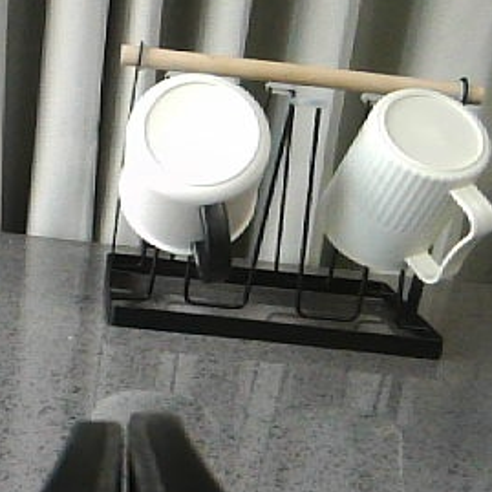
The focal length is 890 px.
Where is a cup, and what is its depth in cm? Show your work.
Pixel: (419, 154)
Endpoints: (373, 268), (467, 111)
Size in the image = √((467 − 373)² + (268 − 111)²) = 183 px
Real size ≈ 11.5 cm
Distance from the camera = focal length × real size ÷ size in the image = 890 × 11.5 ÷ 183 = 55.9 cm
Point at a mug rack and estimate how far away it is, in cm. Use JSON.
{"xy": [284, 302], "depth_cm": 66.6}
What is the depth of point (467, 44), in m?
0.738
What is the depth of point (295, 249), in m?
0.781
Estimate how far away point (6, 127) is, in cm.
77.4
